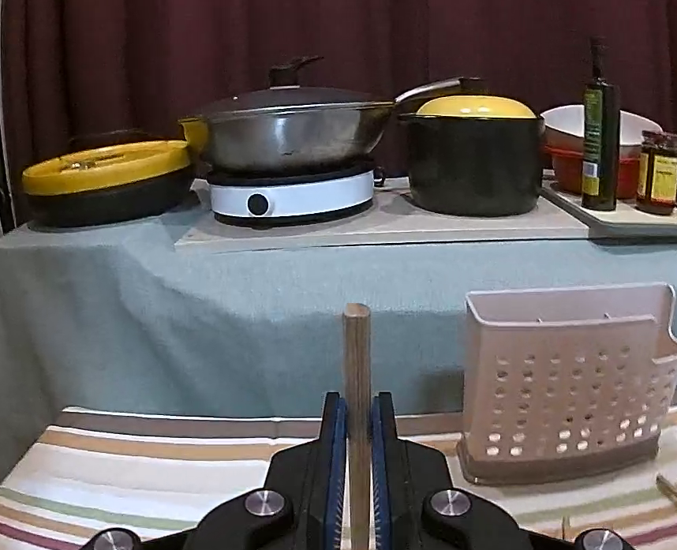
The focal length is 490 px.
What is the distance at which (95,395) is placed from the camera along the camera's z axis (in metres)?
0.596

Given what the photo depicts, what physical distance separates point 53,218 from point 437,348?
57.2 cm

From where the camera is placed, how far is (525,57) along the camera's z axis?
0.930 meters

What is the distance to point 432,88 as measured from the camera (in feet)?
2.640

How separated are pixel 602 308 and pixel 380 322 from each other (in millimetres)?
261

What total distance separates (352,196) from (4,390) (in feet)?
1.947

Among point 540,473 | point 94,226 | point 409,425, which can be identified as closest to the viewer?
point 540,473

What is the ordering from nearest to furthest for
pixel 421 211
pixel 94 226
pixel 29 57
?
1. pixel 94 226
2. pixel 421 211
3. pixel 29 57

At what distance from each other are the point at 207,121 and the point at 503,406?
0.501 meters

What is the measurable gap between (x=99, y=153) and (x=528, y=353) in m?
0.733

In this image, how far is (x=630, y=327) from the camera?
0.301 m

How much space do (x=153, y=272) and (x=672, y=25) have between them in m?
1.178

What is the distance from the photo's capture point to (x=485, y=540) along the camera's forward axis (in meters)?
0.064

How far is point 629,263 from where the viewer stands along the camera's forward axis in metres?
0.562

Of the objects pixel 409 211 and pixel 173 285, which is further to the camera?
pixel 409 211

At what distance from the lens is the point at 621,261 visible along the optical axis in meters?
0.567

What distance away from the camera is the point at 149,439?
439mm

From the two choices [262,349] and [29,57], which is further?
[29,57]

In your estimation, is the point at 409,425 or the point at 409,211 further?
the point at 409,211

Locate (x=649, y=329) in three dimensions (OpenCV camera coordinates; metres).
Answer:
(0.227, 0.038, 0.302)

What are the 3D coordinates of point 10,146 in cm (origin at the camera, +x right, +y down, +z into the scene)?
(-74.7, -29.6, 89.6)

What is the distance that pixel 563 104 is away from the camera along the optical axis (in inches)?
37.51

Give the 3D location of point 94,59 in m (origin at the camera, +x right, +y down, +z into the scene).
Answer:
(-0.563, -0.496, 0.938)
